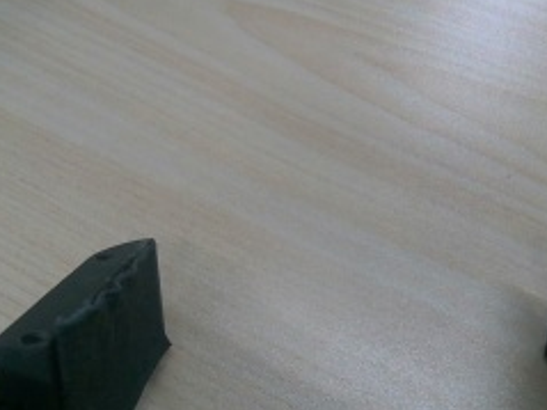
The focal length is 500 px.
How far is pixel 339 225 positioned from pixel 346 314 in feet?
0.072

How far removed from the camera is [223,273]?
112mm

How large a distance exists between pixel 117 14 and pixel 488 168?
0.389 ft

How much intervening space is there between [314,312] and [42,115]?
3.60 inches

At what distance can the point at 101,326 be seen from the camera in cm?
7.0

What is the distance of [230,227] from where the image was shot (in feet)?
0.387

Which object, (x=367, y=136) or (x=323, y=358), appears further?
(x=367, y=136)

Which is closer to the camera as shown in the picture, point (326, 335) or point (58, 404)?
point (58, 404)

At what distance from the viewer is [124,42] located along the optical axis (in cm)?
15.3

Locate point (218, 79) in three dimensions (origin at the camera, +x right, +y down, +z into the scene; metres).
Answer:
(-0.015, -0.035, 0.143)

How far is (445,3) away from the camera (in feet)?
0.507

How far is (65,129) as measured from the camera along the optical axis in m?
0.137

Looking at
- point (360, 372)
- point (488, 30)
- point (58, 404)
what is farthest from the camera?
point (488, 30)

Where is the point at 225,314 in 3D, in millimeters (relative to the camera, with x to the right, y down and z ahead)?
(-10, 24, 107)

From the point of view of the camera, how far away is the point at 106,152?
0.132 meters

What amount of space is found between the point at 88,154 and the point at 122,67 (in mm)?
31

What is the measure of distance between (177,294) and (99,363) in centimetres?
4.1

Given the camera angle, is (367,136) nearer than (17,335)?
No

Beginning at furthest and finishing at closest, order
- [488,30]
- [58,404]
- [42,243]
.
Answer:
[488,30]
[42,243]
[58,404]

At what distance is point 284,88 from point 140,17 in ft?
0.176

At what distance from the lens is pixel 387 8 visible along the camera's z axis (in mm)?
155

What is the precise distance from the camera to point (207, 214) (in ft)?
0.395

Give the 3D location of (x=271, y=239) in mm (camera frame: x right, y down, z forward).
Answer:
(0, 8, 116)
